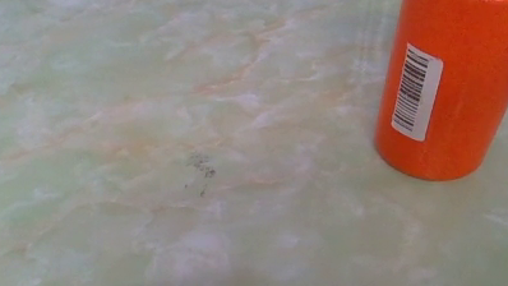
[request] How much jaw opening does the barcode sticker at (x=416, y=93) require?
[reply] Somewhere near 1.5 centimetres.
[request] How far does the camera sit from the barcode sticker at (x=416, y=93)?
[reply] Its depth is about 19.7 centimetres.
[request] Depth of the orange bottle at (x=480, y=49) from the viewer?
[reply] 17.3 centimetres or so.
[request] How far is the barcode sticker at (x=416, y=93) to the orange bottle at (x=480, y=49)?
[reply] 3.0 centimetres
